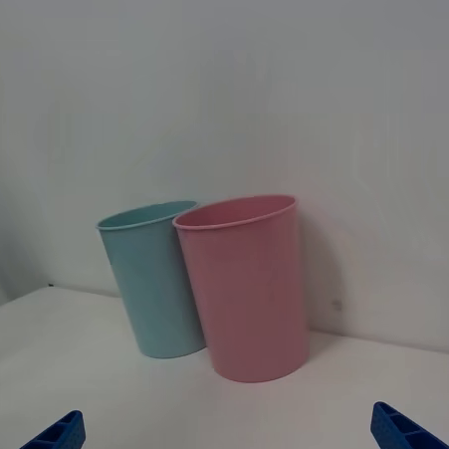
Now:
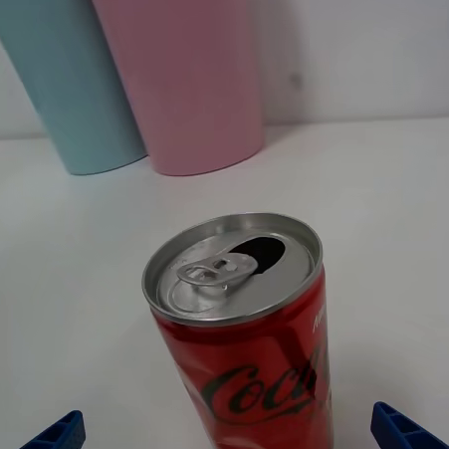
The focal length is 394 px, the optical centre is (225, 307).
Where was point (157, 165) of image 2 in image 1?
[216, 365]
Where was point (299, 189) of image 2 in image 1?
[334, 424]
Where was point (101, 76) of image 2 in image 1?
[179, 292]
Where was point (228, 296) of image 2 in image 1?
out of view
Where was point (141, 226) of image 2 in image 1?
[200, 438]
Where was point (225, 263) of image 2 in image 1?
out of view
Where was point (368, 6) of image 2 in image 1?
[397, 269]
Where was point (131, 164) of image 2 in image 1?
[193, 354]
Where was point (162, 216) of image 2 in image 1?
[217, 429]
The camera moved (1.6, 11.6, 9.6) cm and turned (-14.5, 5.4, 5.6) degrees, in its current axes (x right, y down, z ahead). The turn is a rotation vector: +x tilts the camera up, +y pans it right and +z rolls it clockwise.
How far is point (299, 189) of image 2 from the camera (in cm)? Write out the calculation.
Same point in image 1: (334, 424)
Lens distortion: small
Corrected for the turn = (334, 424) rotated by (14.5, -5.4, -5.6) degrees = (297, 311)
Parallax in y = 311 − 189 = 122 px
Pixels from centre = 311 − 307 = 4 px
Depth = (focal length × move down − pixels from centre × move ahead) / parallax = (394 × 11.6 − 4 × 9.6) / 122 = (4570.4 − 38.4) / 122 = 4532 / 122 = 37.1 cm
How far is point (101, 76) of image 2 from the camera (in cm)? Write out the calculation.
Same point in image 1: (179, 292)
Lens distortion: too large to triangulate
Depth ≈ 46.0 cm
